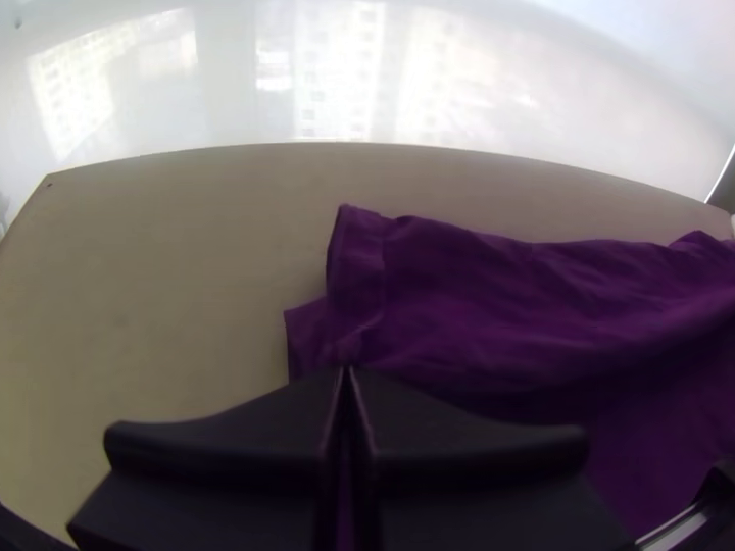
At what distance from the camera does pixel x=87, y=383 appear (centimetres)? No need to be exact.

Around 14 cm

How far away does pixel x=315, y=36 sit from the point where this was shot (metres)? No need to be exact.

Around 0.32 m

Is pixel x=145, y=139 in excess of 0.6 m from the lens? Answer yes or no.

No

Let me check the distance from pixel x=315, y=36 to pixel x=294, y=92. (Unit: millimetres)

Around 72 mm

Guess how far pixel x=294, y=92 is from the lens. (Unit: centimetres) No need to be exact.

Around 36 cm

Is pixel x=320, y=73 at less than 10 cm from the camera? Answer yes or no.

No

